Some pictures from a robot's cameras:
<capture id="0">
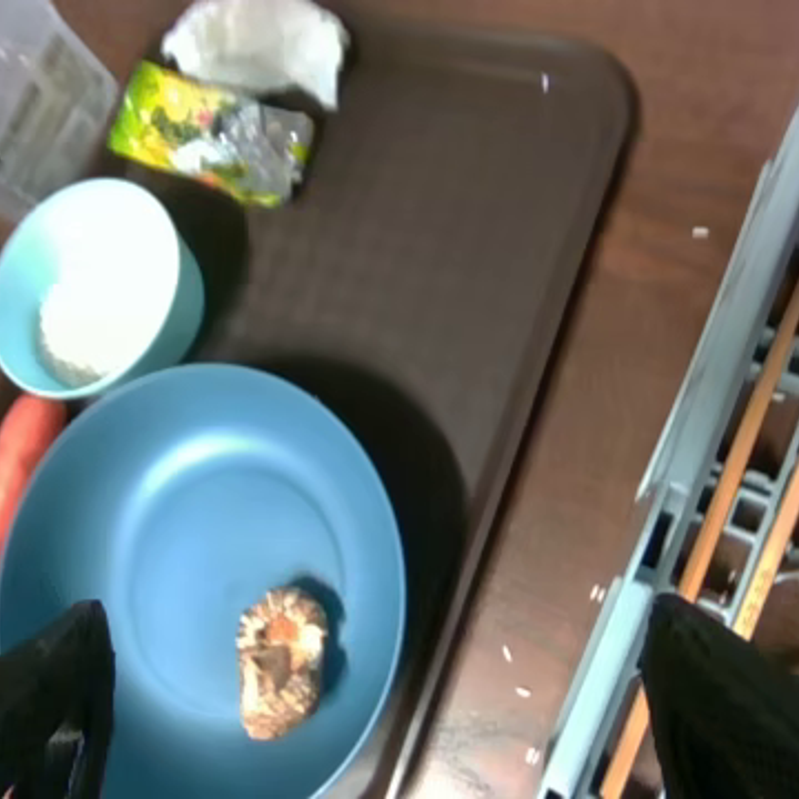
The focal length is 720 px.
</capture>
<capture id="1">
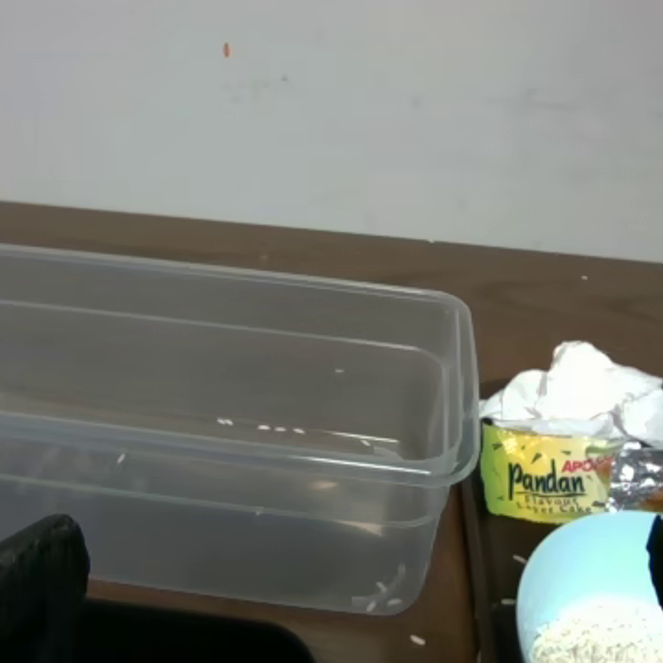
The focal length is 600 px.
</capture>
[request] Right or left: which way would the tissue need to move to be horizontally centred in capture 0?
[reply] Right
